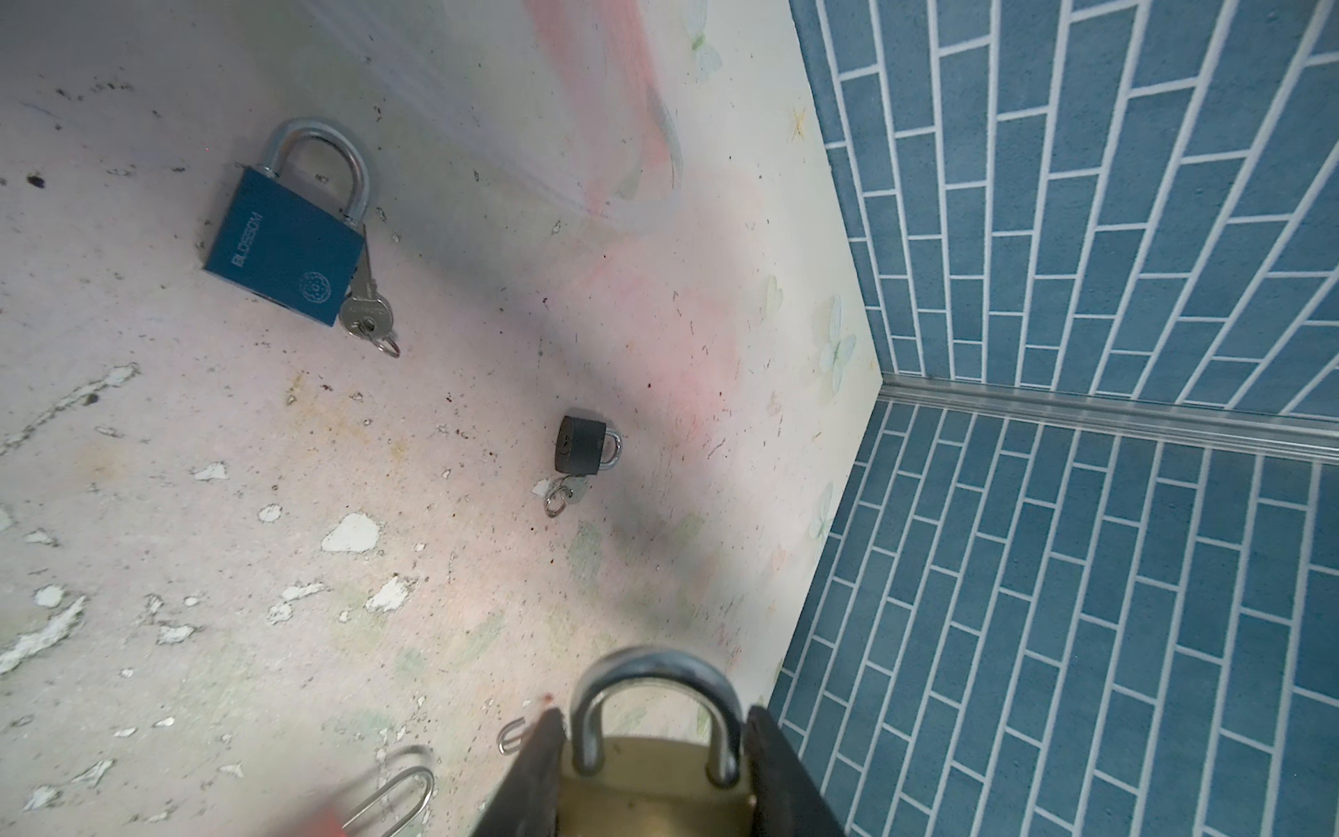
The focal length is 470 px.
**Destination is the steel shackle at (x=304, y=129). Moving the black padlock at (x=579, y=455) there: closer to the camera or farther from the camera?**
Closer.

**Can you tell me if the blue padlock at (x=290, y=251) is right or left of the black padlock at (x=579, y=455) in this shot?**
Left.

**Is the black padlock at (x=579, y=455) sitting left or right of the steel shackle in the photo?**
Right.

